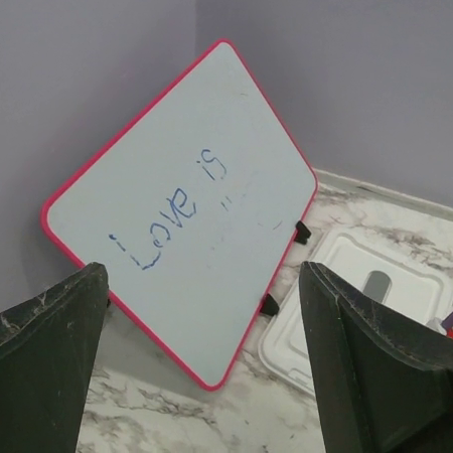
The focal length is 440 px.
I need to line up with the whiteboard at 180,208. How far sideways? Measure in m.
My estimate is 0.047 m left.
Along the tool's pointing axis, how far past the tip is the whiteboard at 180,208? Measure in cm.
Around 26.8 cm forward.
